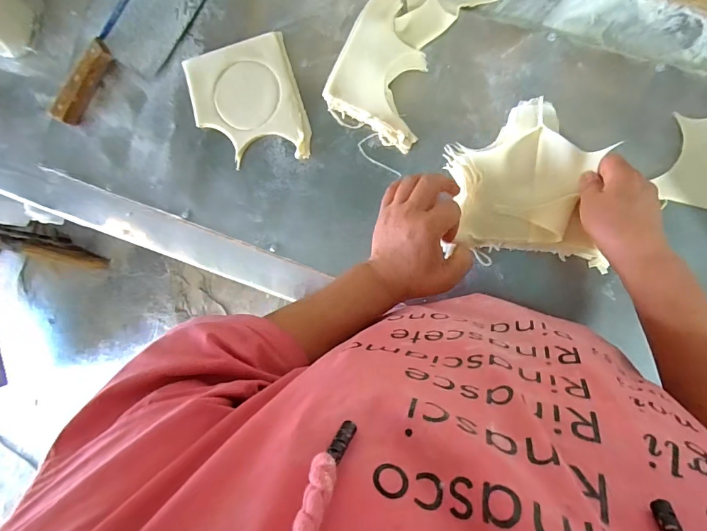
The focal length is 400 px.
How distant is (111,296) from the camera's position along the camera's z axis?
4.832 ft

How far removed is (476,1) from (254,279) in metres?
0.447

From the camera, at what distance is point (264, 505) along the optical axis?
163mm

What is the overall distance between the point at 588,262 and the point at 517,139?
15.9cm

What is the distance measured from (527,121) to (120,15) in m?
0.535

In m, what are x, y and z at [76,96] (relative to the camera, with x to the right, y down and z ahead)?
(-0.362, -0.222, 0.565)

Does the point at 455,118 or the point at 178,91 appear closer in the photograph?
the point at 455,118

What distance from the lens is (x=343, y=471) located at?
173 millimetres

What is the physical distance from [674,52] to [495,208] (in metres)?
0.276

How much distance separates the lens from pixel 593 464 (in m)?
0.175

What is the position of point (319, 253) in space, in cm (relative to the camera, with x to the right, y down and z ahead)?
(-4.1, -1.5, 50.8)

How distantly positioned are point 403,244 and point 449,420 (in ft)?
0.709

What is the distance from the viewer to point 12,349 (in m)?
1.466

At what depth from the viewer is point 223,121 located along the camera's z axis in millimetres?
523

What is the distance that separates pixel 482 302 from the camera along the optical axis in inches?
14.03

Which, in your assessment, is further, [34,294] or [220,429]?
[34,294]

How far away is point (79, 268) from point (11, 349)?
37.2 centimetres

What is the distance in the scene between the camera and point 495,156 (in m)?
0.414

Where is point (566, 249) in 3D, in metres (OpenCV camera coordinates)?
(0.232, -0.017, 0.419)

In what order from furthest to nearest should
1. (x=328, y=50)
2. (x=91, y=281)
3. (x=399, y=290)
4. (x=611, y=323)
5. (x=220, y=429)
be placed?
(x=91, y=281)
(x=328, y=50)
(x=611, y=323)
(x=399, y=290)
(x=220, y=429)

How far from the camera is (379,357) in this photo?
0.252 metres

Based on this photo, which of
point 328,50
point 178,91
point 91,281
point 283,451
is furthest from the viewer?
point 91,281

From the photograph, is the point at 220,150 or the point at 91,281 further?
the point at 91,281
